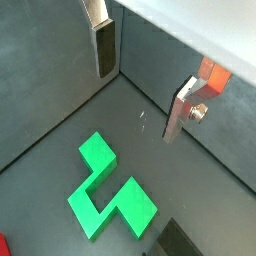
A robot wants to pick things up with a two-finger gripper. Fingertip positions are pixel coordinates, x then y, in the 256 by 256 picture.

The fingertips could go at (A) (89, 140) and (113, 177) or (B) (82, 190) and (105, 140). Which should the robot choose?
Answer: A

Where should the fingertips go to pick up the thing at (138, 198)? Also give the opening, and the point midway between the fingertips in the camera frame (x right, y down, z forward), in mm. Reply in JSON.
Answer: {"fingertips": [[75, 229], [99, 201]], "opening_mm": 50, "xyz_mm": [-64, 111, 268]}

